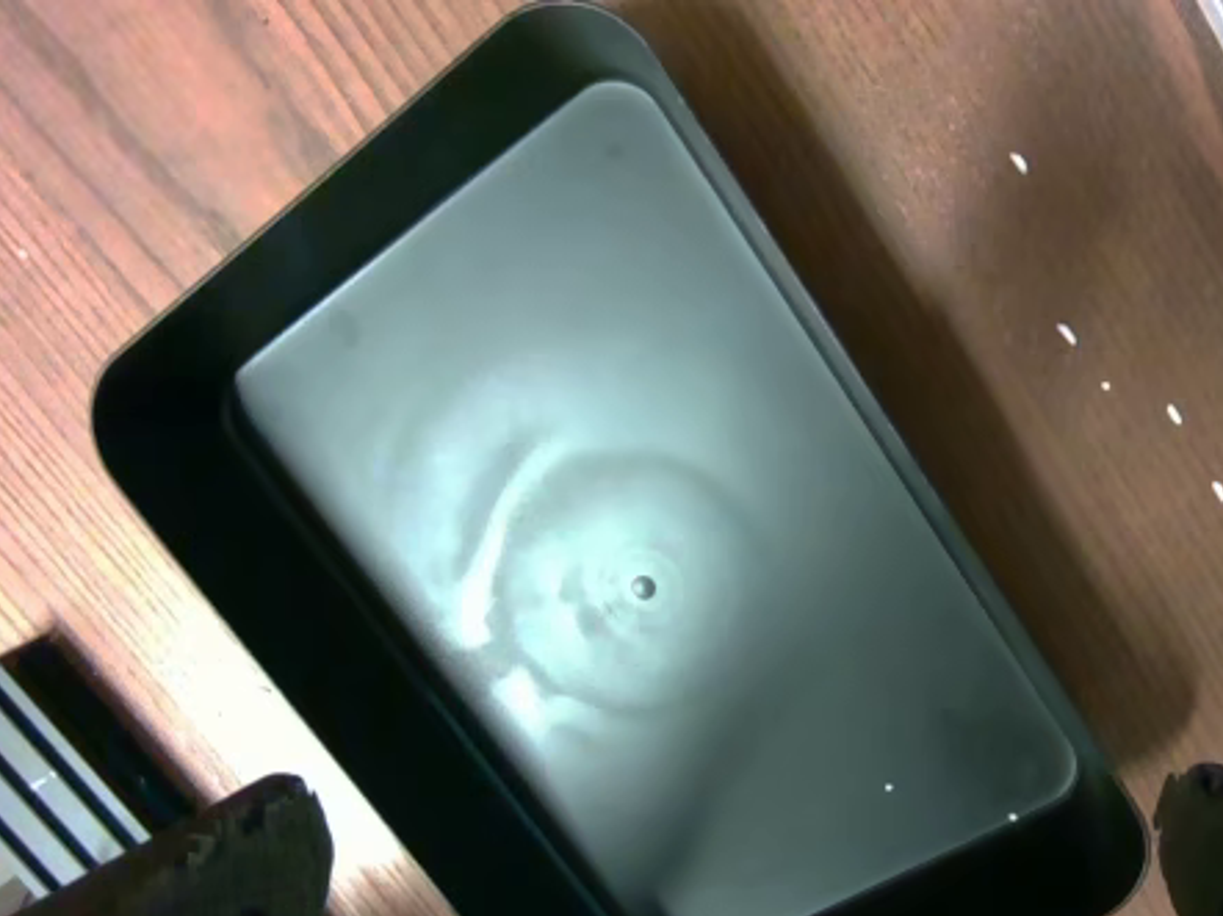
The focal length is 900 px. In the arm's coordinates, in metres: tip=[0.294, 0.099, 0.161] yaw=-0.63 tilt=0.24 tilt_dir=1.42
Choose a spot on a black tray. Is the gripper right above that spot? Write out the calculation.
Black tray: pixel (510, 460)
Going straight down, the gripper lands at: (799, 477)
Error right in the picture ≈ -0.086 m
Error up in the picture ≈ 0.001 m
Picture right, in the arm's axes = (cos(yaw), sin(yaw)) = (cos(-0.63), sin(-0.63)) = (0.808, -0.589)
Picture up, in the arm's axes = (-sin(yaw), cos(yaw)) = (0.589, 0.808)
Move = error right × picture right + error up × picture up = -0.086 × (0.808, -0.589) + 0.001 × (0.589, 0.808) = (-0.069, 0.051) m
Goal = tip + move = (0.294, 0.099) + (-0.069, 0.051) = (0.225, 0.150) m
Length of the move = √((-0.069)² + 0.051²) = 0.086 m
Lined up (within 0.02 m)? 0.086 ≥ 0.02, so no
